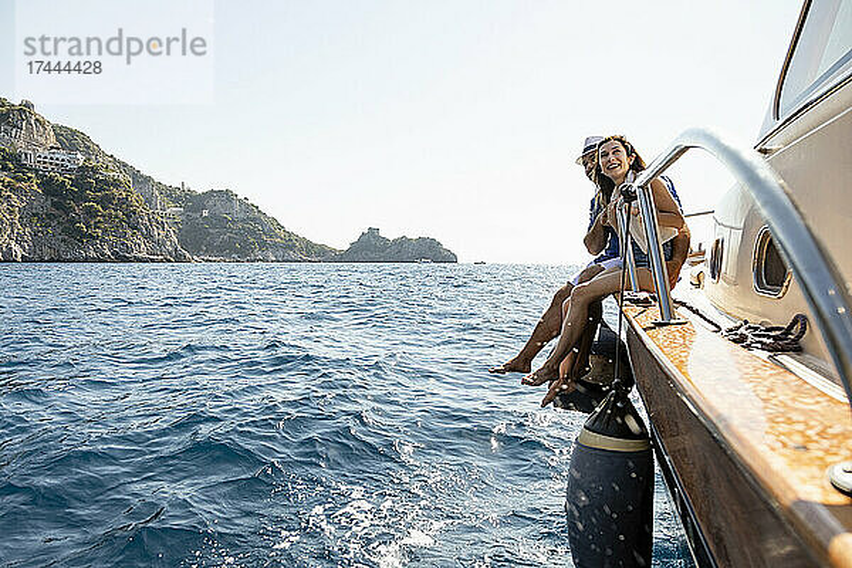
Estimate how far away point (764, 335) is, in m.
1.915
